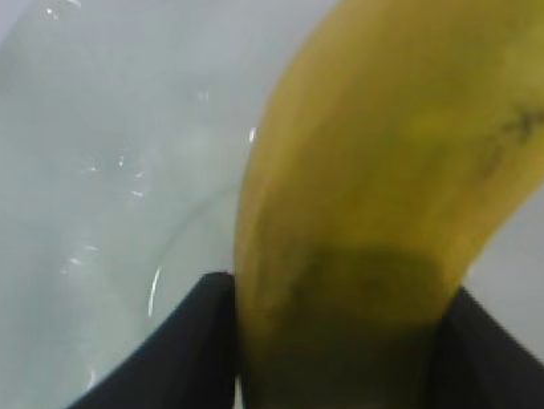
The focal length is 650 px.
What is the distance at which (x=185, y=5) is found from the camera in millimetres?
185

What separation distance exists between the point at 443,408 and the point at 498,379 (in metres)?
0.021

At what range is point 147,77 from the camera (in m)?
0.191

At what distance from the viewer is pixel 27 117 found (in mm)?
175

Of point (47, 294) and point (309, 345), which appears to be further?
point (47, 294)

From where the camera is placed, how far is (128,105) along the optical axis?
19.2 centimetres

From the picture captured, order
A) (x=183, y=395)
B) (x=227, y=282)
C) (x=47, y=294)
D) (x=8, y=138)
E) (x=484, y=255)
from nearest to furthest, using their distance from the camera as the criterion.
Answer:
(x=183, y=395)
(x=227, y=282)
(x=8, y=138)
(x=47, y=294)
(x=484, y=255)

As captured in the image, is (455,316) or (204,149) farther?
(204,149)

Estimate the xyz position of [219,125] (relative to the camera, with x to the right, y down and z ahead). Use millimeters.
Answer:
(-16, -25, 205)

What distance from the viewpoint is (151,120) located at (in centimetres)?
19.8

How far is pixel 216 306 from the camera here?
0.105m

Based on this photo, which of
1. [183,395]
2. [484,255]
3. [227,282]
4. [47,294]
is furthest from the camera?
[484,255]

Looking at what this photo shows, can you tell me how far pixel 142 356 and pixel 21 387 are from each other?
4.29 inches

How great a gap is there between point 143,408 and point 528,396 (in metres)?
0.045

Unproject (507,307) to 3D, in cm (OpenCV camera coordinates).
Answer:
(7.8, 3.4, 21.6)

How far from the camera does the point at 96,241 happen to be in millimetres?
207

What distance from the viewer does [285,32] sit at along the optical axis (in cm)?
19.5

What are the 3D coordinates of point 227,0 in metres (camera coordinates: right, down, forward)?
(-0.013, -0.059, 0.186)

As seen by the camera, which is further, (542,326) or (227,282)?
(542,326)

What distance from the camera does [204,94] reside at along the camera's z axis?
19.8 cm

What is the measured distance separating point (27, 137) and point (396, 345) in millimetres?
121

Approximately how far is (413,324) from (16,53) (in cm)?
12.9

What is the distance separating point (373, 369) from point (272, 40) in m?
0.124
